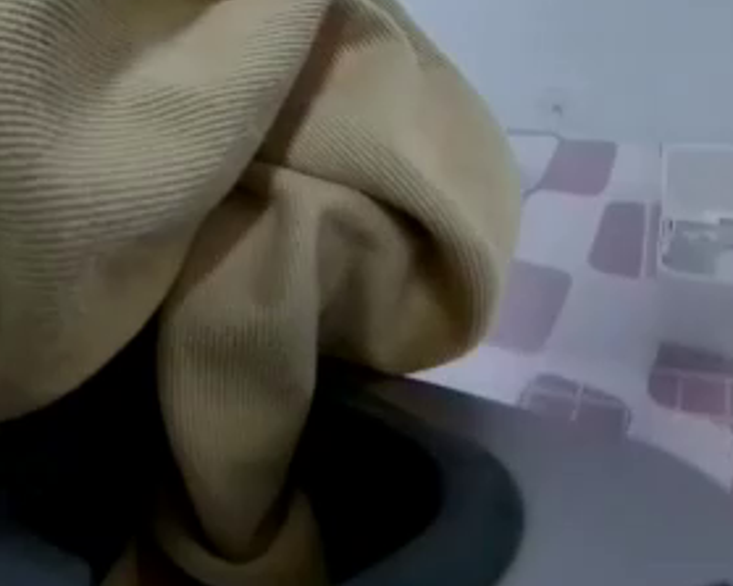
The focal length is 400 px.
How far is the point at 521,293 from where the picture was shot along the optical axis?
1.105 ft

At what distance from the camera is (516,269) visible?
0.354 metres

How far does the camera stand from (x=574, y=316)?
30.5 centimetres

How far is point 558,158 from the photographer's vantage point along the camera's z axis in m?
0.425

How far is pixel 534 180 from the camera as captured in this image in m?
0.419

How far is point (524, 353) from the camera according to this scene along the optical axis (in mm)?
301

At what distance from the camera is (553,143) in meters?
0.447
